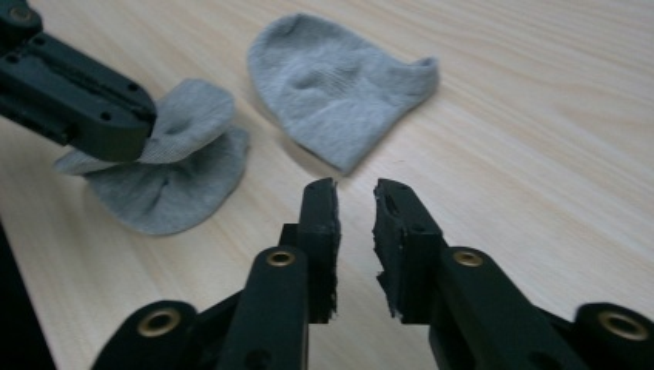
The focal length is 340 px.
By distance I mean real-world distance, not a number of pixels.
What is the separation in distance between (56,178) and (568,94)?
27.8cm

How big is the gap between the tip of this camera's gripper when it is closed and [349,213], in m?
0.039

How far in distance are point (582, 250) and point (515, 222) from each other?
0.025 metres

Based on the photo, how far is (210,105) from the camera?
164 mm

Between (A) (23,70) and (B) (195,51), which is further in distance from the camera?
(B) (195,51)

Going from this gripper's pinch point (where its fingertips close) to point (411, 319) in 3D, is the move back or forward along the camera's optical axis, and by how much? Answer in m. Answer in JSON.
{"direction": "back", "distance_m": 0.036}

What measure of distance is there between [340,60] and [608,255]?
147 mm

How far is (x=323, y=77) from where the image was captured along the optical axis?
0.574 ft

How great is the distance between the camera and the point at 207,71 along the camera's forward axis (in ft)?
0.709

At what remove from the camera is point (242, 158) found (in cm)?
17.1

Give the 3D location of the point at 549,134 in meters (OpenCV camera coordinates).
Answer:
(0.109, -0.024, 0.163)

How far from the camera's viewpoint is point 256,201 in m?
0.159

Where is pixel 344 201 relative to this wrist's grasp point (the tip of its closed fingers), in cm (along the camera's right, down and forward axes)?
(0.0, 0.1, 4.2)

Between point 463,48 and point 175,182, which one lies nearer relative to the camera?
point 175,182

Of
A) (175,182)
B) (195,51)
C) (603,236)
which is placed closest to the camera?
(603,236)

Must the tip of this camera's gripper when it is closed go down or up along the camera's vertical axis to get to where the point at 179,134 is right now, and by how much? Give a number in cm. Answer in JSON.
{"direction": "up", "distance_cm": 2.8}

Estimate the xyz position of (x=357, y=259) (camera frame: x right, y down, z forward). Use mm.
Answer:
(13, 31, 139)

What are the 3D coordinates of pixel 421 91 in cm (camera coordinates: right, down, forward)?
(4.9, -4.8, 17.2)

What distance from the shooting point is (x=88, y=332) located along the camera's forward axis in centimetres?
13.5

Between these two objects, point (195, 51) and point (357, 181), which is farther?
point (195, 51)

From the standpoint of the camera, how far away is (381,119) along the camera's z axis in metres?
0.165

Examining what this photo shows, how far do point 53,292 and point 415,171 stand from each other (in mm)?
171

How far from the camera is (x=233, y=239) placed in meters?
0.150

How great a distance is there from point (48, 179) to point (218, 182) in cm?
9.9

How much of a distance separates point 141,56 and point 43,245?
0.462 ft

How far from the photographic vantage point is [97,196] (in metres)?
0.157

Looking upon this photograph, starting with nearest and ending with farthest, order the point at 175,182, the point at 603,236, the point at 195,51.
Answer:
the point at 603,236, the point at 175,182, the point at 195,51
